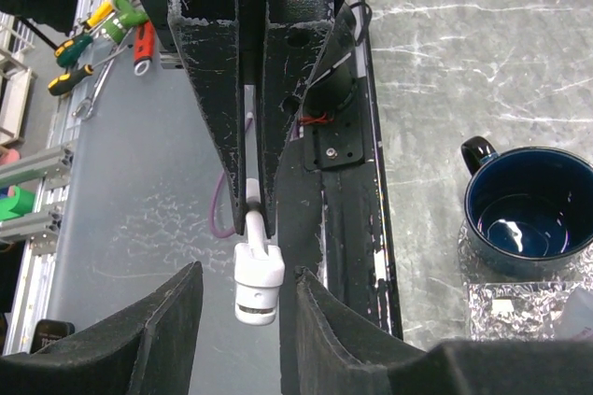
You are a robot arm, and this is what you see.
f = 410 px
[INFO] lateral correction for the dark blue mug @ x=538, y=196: right
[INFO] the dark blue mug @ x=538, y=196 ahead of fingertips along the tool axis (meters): 0.166
